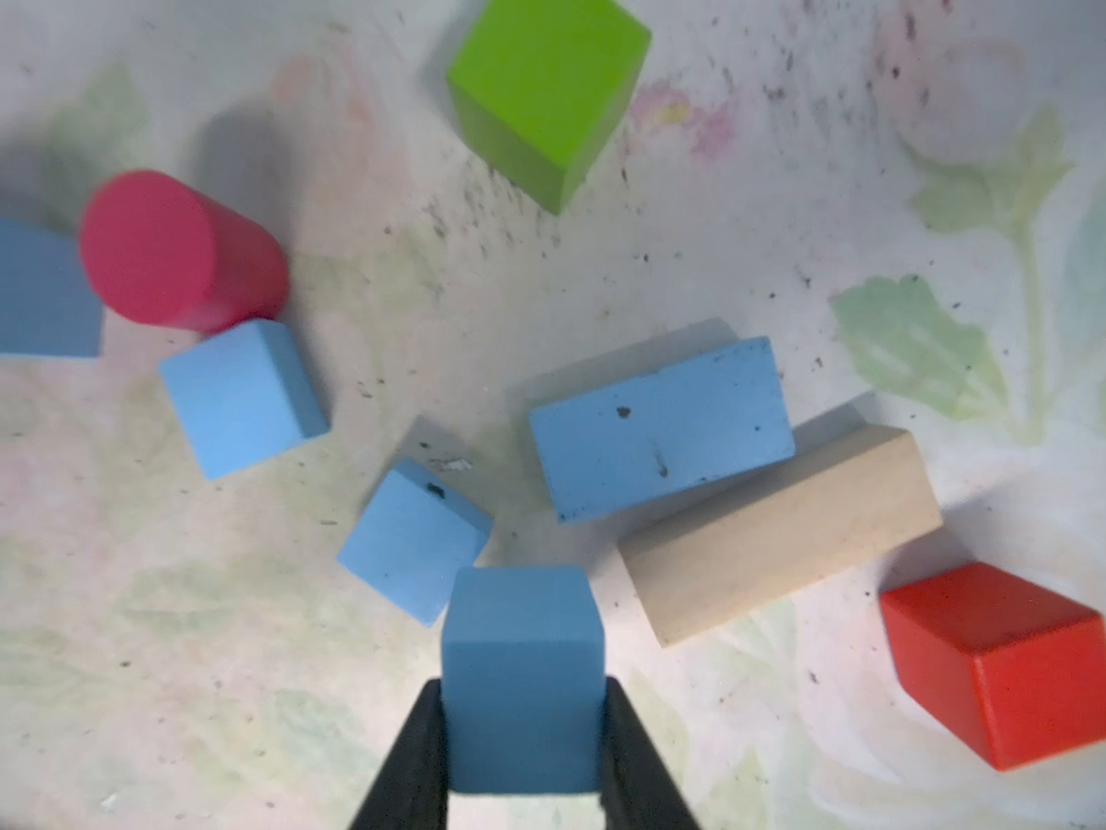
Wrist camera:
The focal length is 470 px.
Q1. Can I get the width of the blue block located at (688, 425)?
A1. 28 mm

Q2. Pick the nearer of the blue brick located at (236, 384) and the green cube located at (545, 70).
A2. the green cube

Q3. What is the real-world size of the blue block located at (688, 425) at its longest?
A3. 60 mm

